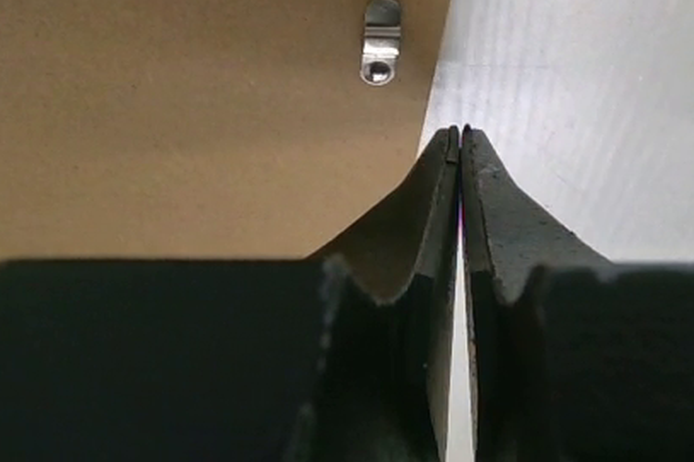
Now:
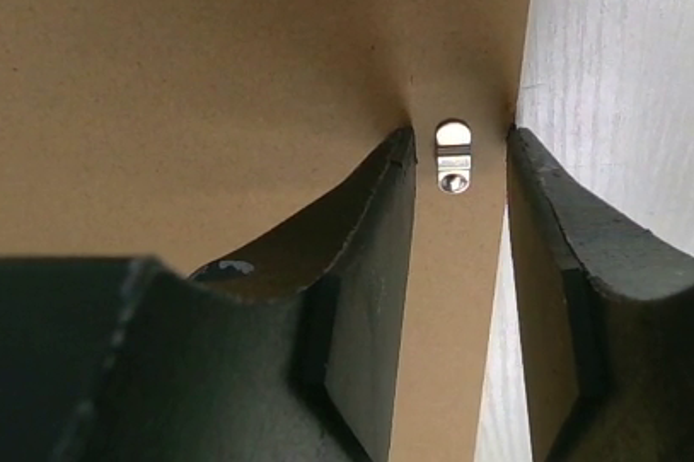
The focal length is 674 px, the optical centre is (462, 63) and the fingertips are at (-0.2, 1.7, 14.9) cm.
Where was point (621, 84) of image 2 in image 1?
out of view
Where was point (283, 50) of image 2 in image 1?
out of view
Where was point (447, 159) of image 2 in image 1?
[374, 41]
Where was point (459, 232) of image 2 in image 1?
[377, 132]
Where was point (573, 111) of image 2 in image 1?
out of view
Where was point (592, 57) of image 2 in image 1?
out of view
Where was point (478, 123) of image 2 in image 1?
[411, 6]
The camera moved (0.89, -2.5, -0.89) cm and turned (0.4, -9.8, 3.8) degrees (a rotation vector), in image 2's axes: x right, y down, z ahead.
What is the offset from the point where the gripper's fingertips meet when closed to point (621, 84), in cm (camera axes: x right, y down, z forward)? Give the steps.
Same point in image 1: out of view, so can't triangulate
Depth by eye ≈ 14.7 cm
Right of the camera = (x − centre x) × depth / focal length = (621 − 462) × 14.7 / 674 = 3.5 cm
Down from the camera = (y − centre y) × depth / focal length = (84 − 63) × 14.7 / 674 = 0.5 cm
From the fingertips = (right, down, depth) − fingertips = (3.5, 0.5, 14.7) − (-0.2, 1.7, 14.9) = (3.7, -1.2, -0.2) cm
Would the fingertips close on that exact spot? maybe
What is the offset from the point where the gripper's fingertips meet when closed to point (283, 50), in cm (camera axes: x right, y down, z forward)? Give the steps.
Same point in image 1: out of view, so can't triangulate
Depth by eye ≈ 13.6 cm
Right of the camera = (x − centre x) × depth / focal length = (283 − 462) × 13.6 / 674 = -3.6 cm
Down from the camera = (y − centre y) × depth / focal length = (50 − 63) × 13.6 / 674 = -0.3 cm
From the fingertips = (right, down, depth) − fingertips = (-3.6, -0.3, 13.6) − (-0.2, 1.7, 14.9) = (-3.4, -2.0, -1.3) cm
Would the fingertips close on that exact spot? no
